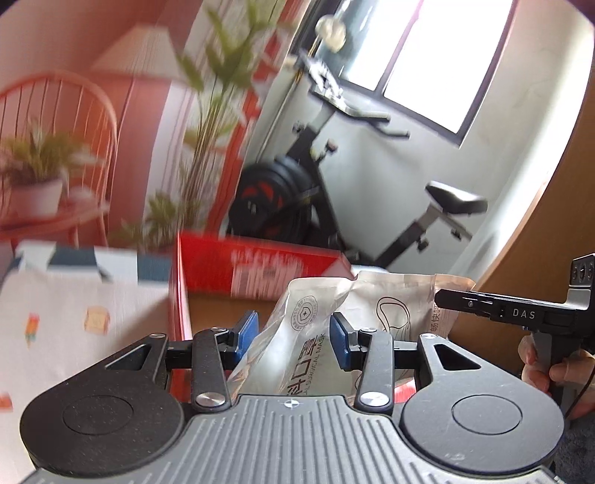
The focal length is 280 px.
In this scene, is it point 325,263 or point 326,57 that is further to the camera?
point 326,57

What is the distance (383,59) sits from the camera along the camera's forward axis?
120.5cm

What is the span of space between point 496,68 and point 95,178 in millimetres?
1630

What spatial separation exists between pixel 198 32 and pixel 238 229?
3.260ft

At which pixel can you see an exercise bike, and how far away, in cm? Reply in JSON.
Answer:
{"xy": [323, 206], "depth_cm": 115.6}

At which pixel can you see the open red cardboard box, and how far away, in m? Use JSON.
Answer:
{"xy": [260, 267], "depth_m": 0.484}

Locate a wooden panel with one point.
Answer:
(539, 223)

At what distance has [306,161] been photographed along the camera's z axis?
114.0 cm

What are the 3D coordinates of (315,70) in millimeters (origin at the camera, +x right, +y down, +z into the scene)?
(92, -730, 948)

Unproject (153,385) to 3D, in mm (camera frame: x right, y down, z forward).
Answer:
(-37, 35, 61)

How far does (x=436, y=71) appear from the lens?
1082mm

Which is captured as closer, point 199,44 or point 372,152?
point 199,44

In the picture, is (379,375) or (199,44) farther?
(199,44)

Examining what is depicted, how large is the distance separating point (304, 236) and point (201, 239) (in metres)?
0.866

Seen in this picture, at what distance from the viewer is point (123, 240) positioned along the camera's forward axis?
29.38 inches

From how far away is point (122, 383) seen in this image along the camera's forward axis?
5.9cm

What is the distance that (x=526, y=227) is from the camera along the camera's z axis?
0.505m

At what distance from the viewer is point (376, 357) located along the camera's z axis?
0.268 ft

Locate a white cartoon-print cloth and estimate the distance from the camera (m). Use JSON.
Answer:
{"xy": [74, 320], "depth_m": 0.321}

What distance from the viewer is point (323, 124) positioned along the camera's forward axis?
1.060 meters

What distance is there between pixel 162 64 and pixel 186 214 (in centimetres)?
51.7
